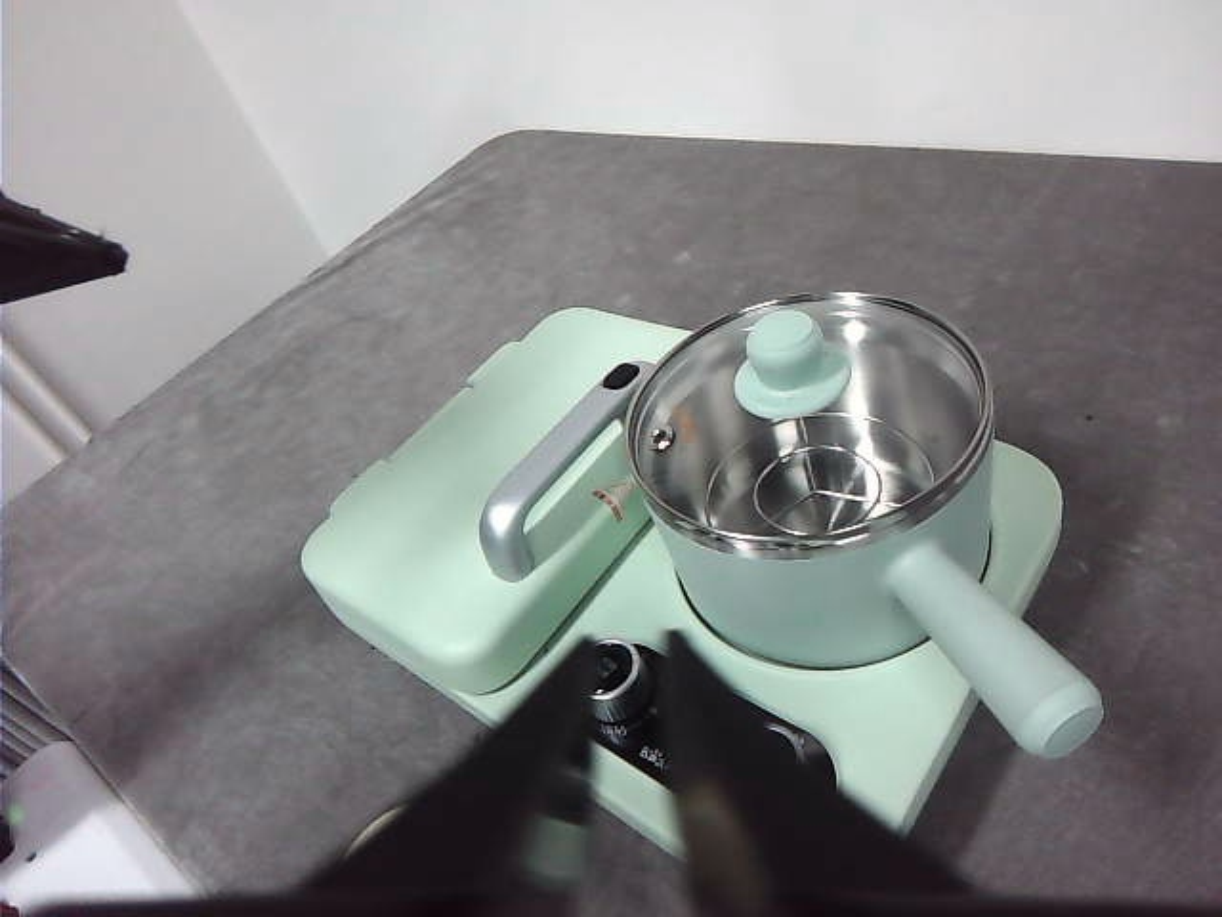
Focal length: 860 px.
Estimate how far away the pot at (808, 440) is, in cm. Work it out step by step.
Actual span ≈ 17.2 cm
Edges: (777, 662), (896, 301)
Span in pixels = √((896 - 777)² + (662 - 301)²) = 380 px
Depth = focal length × actual span / span in pixels = 860 × 17.2 / 380 = 38.9 cm
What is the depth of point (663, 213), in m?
0.838
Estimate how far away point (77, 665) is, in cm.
61.2
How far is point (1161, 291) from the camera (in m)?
0.564
